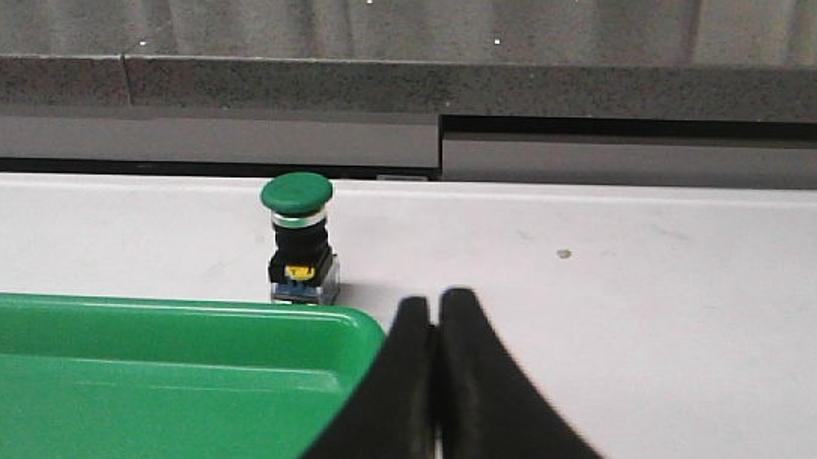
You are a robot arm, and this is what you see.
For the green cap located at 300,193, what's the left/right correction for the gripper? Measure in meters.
0.073 m to the left.
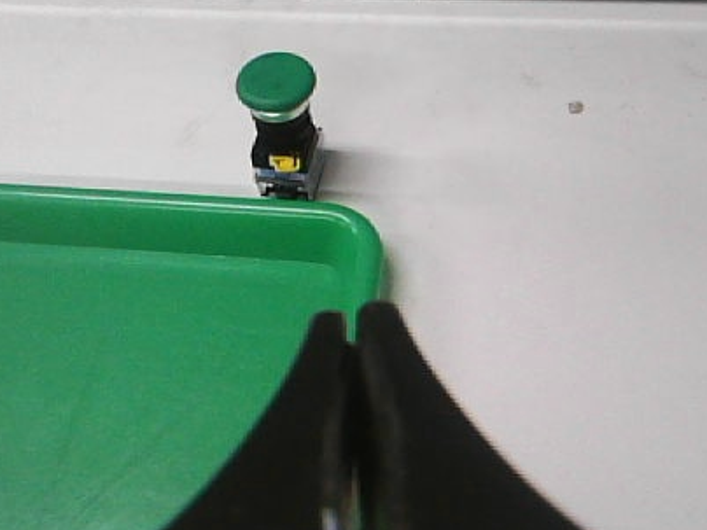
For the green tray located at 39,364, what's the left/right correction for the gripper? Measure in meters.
0.146 m to the left.
